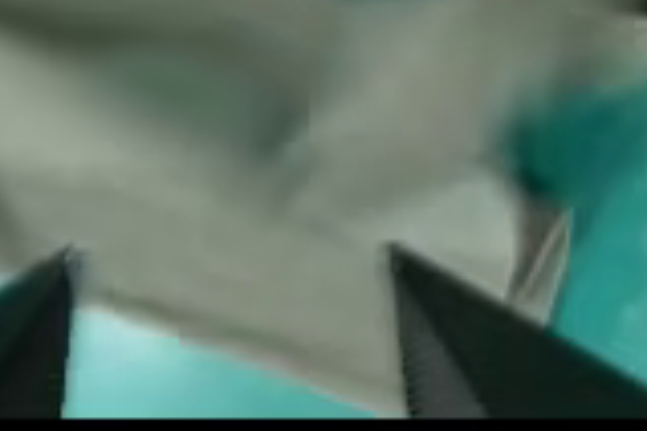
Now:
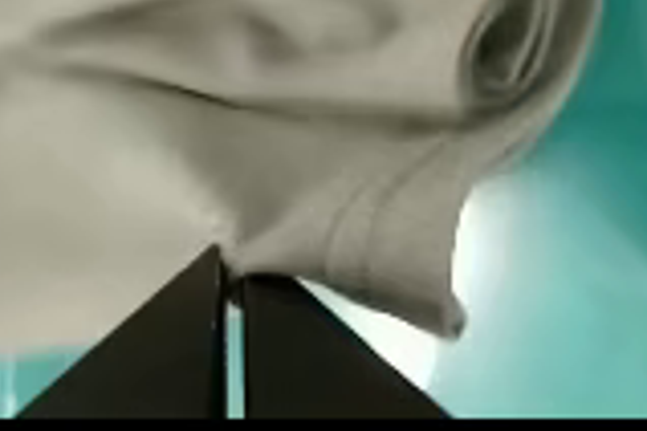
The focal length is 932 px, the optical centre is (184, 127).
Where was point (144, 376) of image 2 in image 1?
on the gripper
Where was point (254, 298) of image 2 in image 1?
on the gripper
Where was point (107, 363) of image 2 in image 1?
on the gripper
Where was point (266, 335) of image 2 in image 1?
on the gripper
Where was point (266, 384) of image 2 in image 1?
on the gripper
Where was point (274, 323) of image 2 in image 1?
on the gripper
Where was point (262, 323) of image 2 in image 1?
on the gripper
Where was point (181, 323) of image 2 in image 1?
on the gripper
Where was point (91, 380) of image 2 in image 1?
on the gripper
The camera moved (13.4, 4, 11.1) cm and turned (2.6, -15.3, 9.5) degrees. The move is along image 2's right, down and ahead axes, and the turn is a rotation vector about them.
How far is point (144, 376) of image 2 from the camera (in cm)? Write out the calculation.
Same point in image 1: it moves with the camera, so can't triangulate
Depth ≈ 11.4 cm
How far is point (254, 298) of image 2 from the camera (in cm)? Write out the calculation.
Same point in image 1: it moves with the camera, so can't triangulate
Depth ≈ 14.1 cm
